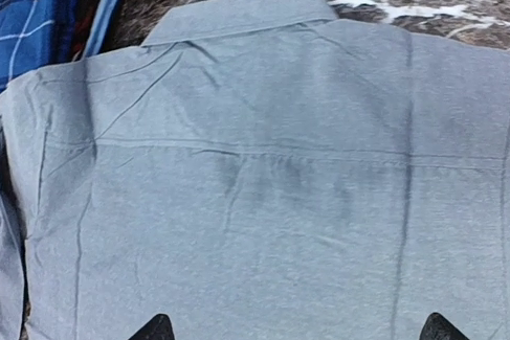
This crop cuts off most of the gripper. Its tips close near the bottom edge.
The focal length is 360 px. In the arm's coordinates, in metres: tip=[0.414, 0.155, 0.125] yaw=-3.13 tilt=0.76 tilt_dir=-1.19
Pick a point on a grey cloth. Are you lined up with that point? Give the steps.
Grey cloth: pixel (281, 176)
Going straight down, the gripper lands at: (360, 288)
Gap right in the picture ≈ -0.049 m
Gap up in the picture ≈ 0.071 m
Picture right, in the arm's axes = (cos(yaw), sin(yaw)) = (cos(-3.13), sin(-3.13)) = (-1.000, -0.012)
Picture up, in the arm's axes = (-sin(yaw), cos(yaw)) = (0.012, -1.000)
Move = gap right × picture right + gap up × picture up = -0.049 × (-1.000, -0.012) + 0.071 × (0.012, -1.000) = (0.050, -0.070) m
Goal = tip + move = (0.414, 0.155) + (0.050, -0.070) = (0.464, 0.085) m
Length of the move = √(0.050² + (-0.070)²) = 0.086 m
Lined up (within 0.02 m)? 0.086 ≥ 0.02, so no
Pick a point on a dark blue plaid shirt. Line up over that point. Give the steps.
Dark blue plaid shirt: pixel (23, 0)
Going straight down, the gripper lands at: (360, 288)
Gap right in the picture ≈ -0.300 m
Gap up in the picture ≈ 0.246 m
Picture right, in the arm's axes = (cos(yaw), sin(yaw)) = (cos(-3.13), sin(-3.13)) = (-1.000, -0.012)
Picture up, in the arm's axes = (-sin(yaw), cos(yaw)) = (0.012, -1.000)
Move = gap right × picture right + gap up × picture up = -0.300 × (-1.000, -0.012) + 0.246 × (0.012, -1.000) = (0.303, -0.242) m
Goal = tip + move = (0.414, 0.155) + (0.303, -0.242) = (0.717, -0.087) m
Length of the move = √(0.303² + (-0.242)²) = 0.388 m
Lined up before the move (within 0.02 m)? 0.388 ≥ 0.02, so no
